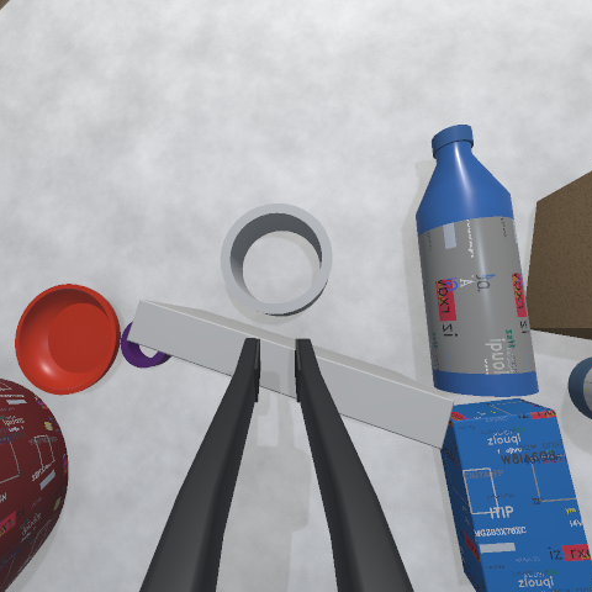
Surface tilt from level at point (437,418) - 0 degrees
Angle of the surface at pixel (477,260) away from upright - 75 degrees
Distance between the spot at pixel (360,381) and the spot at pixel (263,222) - 0.163 m
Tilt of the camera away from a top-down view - 7 degrees
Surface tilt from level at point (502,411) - 88 degrees
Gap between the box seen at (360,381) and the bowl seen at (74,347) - 0.065 m
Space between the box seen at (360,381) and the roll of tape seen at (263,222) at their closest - 0.015 m
